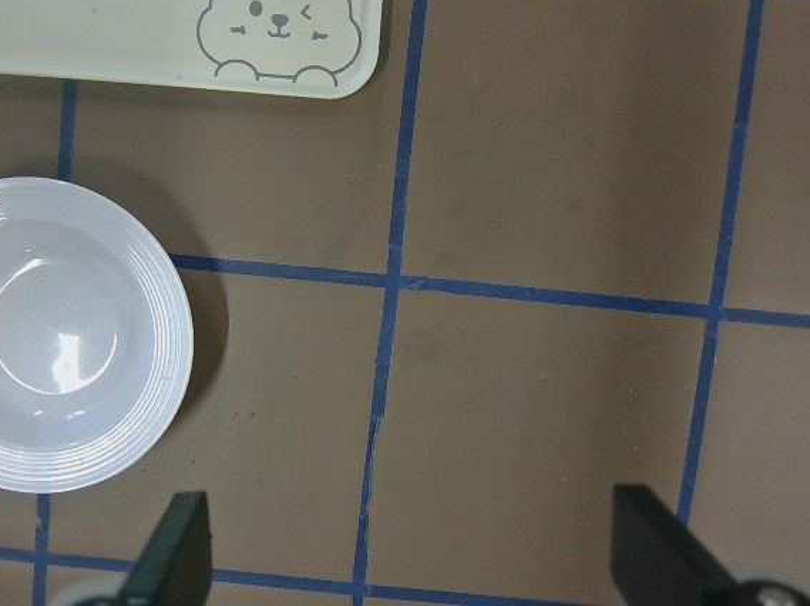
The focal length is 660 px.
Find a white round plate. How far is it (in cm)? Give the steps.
Pixel: (40, 332)
Opposite edges: (46, 178), (46, 492)
Size in the image = 492 − 178 = 314 px
Actual size ≈ 22.3 cm
Depth = focal length × actual size ÷ size in the image = 660 × 22.3 ÷ 314 = 46.9 cm
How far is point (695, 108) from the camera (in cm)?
47.4
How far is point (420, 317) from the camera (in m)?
0.489
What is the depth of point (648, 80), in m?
0.473
